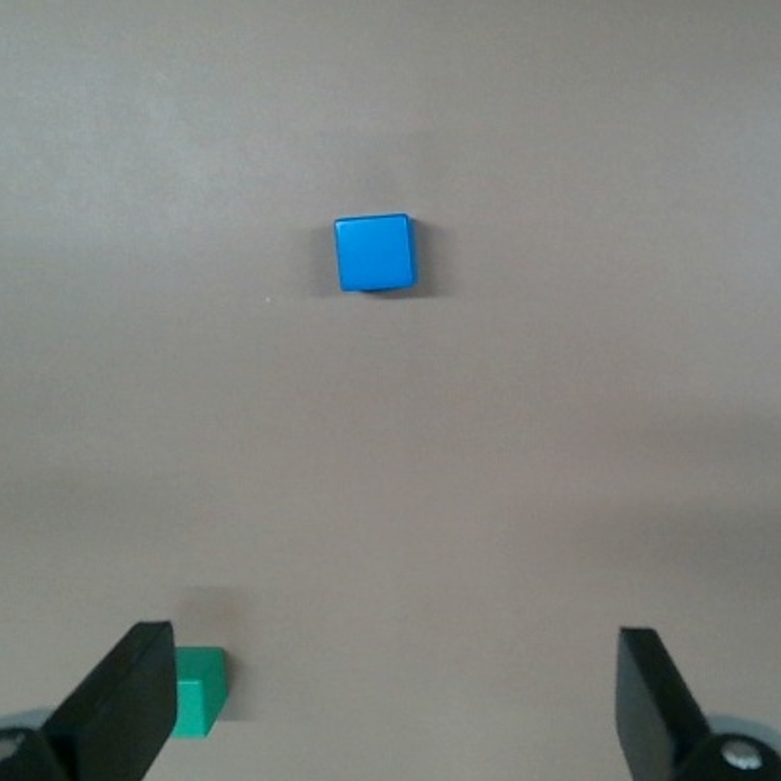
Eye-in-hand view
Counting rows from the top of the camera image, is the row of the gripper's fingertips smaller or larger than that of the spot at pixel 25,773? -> Smaller.
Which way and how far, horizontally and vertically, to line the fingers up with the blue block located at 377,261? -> 37 mm to the left, 94 mm up.
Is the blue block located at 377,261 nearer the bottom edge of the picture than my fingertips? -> No.
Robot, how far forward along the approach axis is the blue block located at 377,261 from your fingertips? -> 361 mm.
